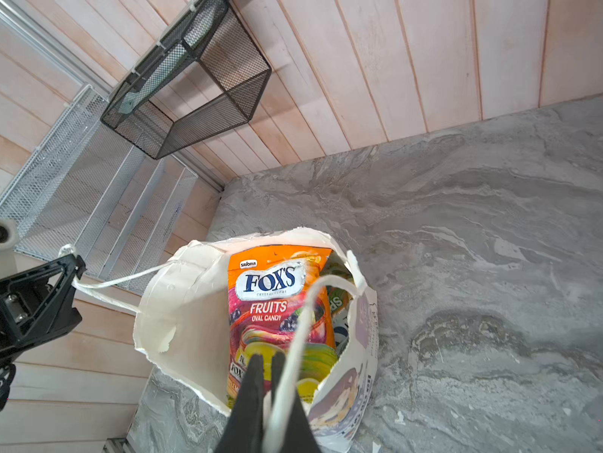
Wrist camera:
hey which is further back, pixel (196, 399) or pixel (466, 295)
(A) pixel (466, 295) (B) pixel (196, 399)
B
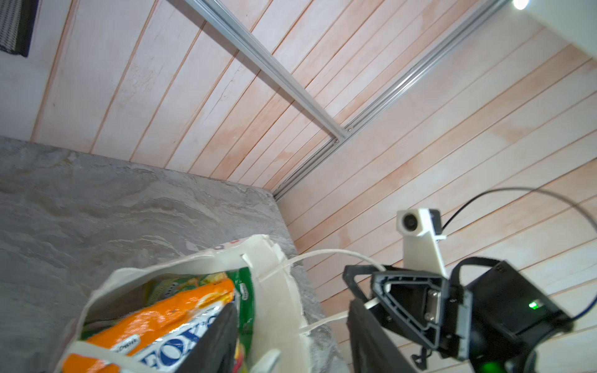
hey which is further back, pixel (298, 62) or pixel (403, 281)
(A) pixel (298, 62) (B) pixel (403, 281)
A
